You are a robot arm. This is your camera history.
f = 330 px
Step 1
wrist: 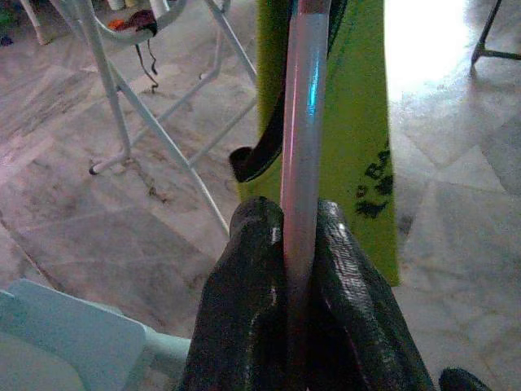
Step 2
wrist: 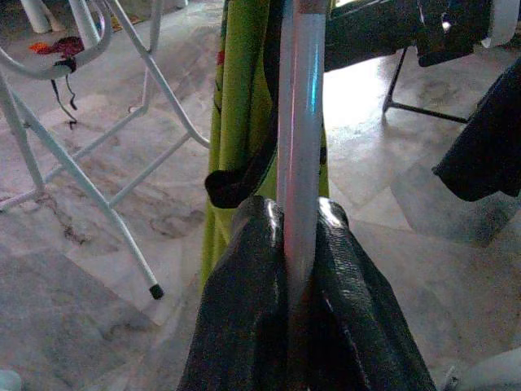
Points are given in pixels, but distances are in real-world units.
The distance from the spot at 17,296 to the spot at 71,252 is 6.0in.
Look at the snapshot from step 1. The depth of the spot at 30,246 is 37.6in.
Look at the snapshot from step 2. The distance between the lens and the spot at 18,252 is 34.8in.
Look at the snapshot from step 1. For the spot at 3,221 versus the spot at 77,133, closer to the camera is the spot at 3,221.
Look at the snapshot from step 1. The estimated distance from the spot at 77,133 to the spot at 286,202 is 54.1in.
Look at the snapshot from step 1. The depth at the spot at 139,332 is 18.1in.
